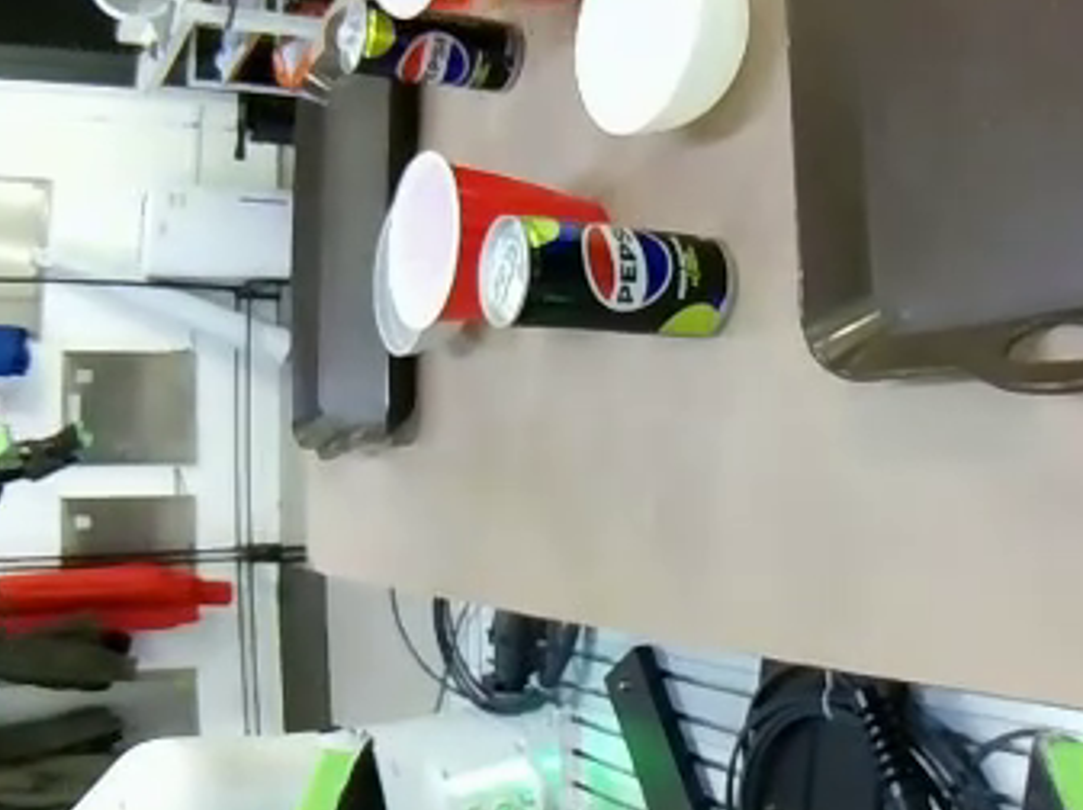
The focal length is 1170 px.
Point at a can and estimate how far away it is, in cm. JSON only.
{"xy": [557, 274], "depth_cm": 51.0}
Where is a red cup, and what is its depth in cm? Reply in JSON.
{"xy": [441, 210], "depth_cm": 60.8}
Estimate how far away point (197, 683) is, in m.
3.861
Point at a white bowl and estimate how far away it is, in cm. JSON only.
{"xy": [663, 4], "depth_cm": 52.9}
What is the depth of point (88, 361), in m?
3.600
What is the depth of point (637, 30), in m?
0.549
